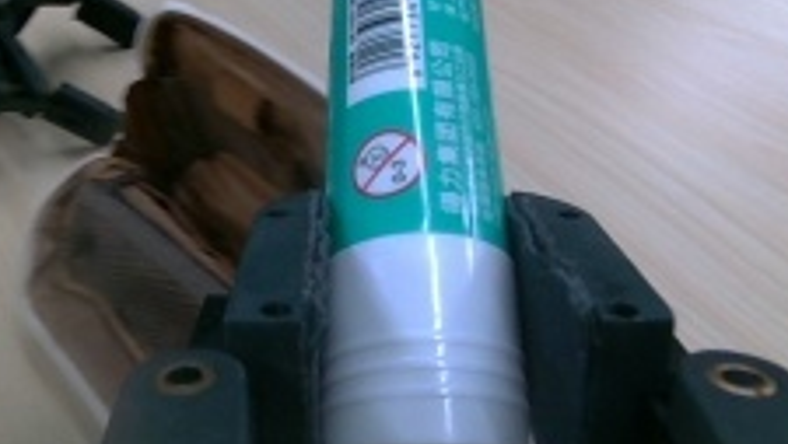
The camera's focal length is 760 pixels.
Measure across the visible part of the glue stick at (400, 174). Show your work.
True size ≈ 2.6 cm
Opposite edges: (327, 180), (498, 167)
Size in pixels = √((498 - 327)² + (180 - 167)²) = 171 px
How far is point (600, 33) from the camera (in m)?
0.464
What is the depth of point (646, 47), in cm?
45.0
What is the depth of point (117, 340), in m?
0.293
